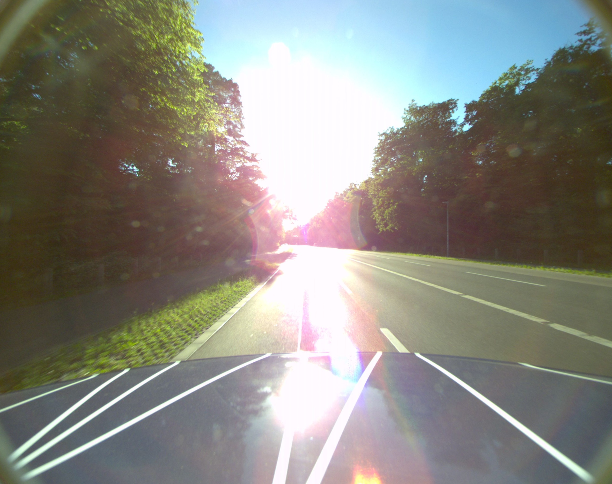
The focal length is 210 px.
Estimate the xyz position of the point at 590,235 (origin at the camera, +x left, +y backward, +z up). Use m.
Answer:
(-15.41, -11.71, 0.47)

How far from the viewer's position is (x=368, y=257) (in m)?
22.0

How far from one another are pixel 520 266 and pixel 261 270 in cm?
1494

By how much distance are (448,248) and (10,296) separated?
3033 centimetres

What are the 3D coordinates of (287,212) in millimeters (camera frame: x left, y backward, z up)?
(5299, -56696, 8370)

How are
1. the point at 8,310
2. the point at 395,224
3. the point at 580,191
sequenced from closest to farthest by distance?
the point at 8,310
the point at 580,191
the point at 395,224

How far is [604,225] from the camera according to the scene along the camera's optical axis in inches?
468

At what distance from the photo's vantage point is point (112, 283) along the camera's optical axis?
8963 mm

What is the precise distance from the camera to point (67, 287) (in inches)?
279

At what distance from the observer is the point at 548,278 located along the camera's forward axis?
27.4 ft

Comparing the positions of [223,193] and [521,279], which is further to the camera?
[223,193]

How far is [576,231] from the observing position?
43.3 ft

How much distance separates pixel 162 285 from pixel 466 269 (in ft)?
47.6

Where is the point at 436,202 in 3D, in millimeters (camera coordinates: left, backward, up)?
(-16370, -27225, 5334)

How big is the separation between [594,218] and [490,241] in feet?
21.6

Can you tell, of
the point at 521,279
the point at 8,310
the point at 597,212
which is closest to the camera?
the point at 8,310

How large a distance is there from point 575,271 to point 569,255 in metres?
4.30

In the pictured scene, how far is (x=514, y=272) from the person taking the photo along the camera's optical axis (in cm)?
985

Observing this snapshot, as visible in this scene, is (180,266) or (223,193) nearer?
(180,266)

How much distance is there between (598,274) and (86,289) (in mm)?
20658

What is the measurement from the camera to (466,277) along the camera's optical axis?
9.04m

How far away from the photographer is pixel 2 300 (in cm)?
593

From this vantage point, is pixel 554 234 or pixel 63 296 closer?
pixel 63 296
